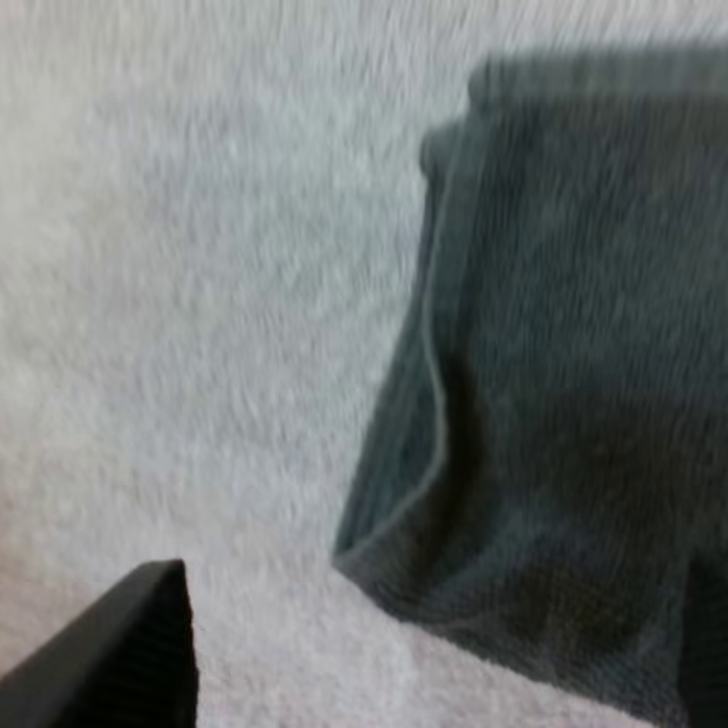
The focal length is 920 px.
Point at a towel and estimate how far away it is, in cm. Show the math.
Location: (621, 398)
Opposite edges: (597, 53), (597, 699)
Apparent span = 699 − 53 = 646 px
Real span ≈ 15.9 cm
Depth = focal length × real span ÷ apparent span = 920 × 15.9 ÷ 646 = 22.6 cm
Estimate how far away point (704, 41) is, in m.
0.218
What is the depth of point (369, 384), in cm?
26.1
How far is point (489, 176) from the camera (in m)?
0.242
